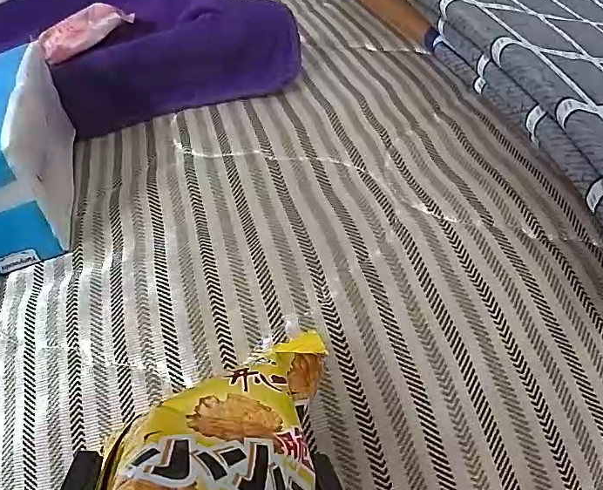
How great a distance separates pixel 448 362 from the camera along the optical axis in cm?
14.4

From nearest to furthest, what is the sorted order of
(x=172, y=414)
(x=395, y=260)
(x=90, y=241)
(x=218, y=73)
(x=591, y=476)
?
(x=172, y=414) → (x=591, y=476) → (x=395, y=260) → (x=90, y=241) → (x=218, y=73)

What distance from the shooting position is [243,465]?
87 millimetres

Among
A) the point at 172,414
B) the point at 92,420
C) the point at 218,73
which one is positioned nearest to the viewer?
the point at 172,414

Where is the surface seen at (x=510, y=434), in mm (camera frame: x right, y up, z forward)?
(57, -47, 128)

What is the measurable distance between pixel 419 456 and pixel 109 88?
0.673 feet

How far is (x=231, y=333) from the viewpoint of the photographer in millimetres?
157

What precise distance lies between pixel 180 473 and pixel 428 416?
2.97 inches

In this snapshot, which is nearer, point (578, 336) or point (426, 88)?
point (578, 336)

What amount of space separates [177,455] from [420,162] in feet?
0.51

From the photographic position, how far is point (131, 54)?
0.751ft

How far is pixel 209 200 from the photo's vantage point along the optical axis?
20.1 cm

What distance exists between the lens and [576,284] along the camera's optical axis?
15.8 centimetres

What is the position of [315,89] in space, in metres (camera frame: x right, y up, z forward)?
(0.009, 0.075, 0.250)

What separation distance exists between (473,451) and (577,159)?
0.345 ft

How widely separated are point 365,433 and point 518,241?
0.09m

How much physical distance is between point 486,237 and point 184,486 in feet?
0.43

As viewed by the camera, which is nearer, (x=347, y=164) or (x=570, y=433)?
(x=570, y=433)

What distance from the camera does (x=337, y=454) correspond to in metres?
0.13

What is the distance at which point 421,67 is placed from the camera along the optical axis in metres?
0.26

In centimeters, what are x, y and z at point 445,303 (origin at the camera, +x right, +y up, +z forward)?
(4.4, -1.6, 15.8)

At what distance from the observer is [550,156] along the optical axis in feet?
0.62

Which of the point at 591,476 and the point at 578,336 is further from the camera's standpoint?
the point at 578,336
